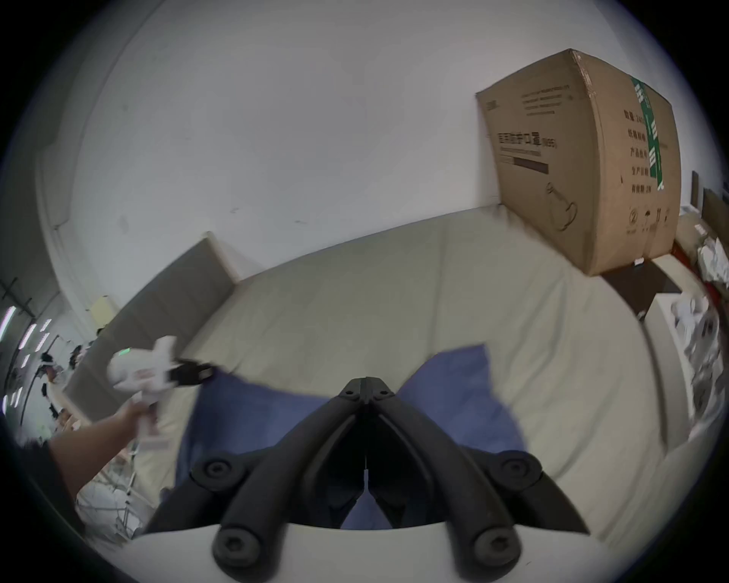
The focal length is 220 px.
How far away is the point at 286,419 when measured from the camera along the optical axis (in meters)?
0.34

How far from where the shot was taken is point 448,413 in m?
0.26

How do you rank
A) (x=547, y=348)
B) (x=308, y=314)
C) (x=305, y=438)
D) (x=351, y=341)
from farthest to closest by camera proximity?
(x=308, y=314) → (x=351, y=341) → (x=547, y=348) → (x=305, y=438)

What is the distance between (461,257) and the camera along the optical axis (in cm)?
56.9

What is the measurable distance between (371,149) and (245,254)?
89.2cm

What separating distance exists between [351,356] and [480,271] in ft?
1.22

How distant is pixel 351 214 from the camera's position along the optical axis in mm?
941

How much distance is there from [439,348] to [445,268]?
268mm

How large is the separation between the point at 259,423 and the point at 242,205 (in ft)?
3.39

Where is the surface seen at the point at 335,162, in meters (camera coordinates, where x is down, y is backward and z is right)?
(-0.552, -0.808, -0.122)

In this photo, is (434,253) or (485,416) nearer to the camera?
(485,416)

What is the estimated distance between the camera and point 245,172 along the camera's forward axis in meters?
0.85

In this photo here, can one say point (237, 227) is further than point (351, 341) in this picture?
Yes

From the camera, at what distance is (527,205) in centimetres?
56.1

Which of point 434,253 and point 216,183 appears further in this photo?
point 216,183

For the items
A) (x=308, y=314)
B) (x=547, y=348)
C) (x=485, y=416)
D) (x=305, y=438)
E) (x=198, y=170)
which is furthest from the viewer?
(x=198, y=170)

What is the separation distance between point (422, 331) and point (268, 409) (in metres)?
0.35

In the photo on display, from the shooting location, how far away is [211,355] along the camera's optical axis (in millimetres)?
645

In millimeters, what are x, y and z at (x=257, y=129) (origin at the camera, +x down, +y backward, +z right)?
(-744, -725, -487)

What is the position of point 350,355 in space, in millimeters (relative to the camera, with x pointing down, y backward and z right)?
(132, -431, -29)

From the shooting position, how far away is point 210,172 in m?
0.85

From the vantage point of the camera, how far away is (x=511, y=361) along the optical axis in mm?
284

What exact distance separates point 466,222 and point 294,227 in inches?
31.16
